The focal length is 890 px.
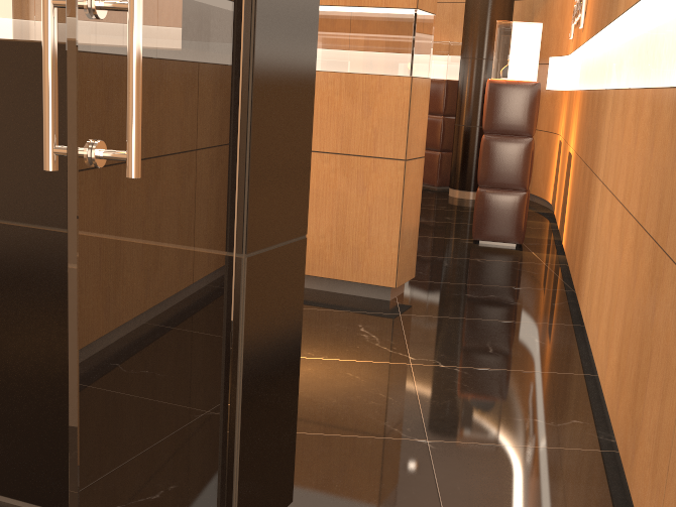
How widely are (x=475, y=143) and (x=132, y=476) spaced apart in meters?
10.1

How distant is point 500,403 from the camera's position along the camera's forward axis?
4.07 m

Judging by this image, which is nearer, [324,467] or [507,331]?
[324,467]

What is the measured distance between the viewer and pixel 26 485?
277cm

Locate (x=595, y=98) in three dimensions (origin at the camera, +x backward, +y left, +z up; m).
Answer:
(-6.05, -1.74, 1.05)

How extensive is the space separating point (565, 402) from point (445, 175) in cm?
853

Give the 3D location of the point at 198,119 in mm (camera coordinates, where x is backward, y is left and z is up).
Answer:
(-1996, 309, 296)

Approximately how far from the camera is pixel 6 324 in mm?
2696

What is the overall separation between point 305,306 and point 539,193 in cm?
658

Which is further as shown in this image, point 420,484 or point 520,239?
point 520,239

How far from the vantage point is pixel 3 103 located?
2569mm

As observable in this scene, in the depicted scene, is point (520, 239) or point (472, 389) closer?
point (472, 389)

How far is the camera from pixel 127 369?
5.70 feet

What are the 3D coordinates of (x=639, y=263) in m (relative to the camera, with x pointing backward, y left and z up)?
(-3.33, -1.13, -0.04)

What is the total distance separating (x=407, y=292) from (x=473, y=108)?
5.78 metres

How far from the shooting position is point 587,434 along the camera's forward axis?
12.3 ft

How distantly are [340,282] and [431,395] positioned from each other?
199cm

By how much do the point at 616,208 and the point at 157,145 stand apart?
9.65 feet

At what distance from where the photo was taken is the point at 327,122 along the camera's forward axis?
19.1 ft

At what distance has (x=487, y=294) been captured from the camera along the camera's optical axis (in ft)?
20.5

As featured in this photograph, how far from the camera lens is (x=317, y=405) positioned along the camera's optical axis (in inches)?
154

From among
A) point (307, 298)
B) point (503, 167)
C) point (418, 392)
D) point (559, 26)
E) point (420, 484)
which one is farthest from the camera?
point (559, 26)

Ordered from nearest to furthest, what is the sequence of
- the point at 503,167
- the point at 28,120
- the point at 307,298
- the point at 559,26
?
the point at 28,120 → the point at 307,298 → the point at 503,167 → the point at 559,26
